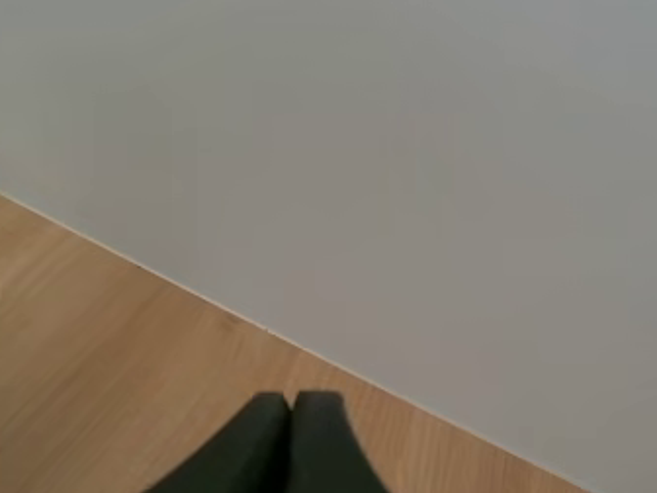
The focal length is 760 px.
Looking at point (x=624, y=139) and point (x=642, y=360), the camera sits closer to point (x=624, y=139).
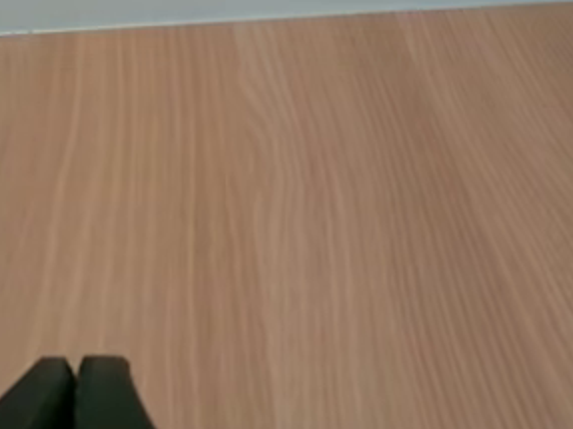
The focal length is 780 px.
Looking at point (x=254, y=136) and point (x=338, y=412), the camera sits closer to point (x=338, y=412).
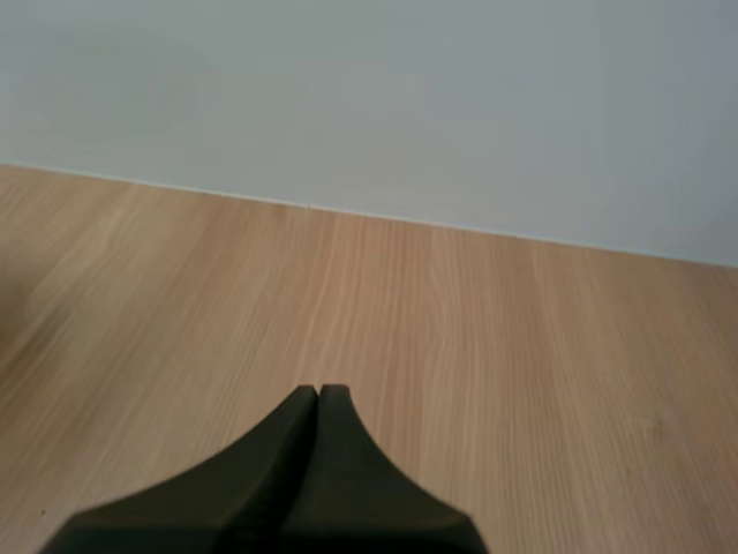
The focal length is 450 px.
Looking at point (x=38, y=117) and point (x=256, y=346), the camera sits closer to point (x=256, y=346).
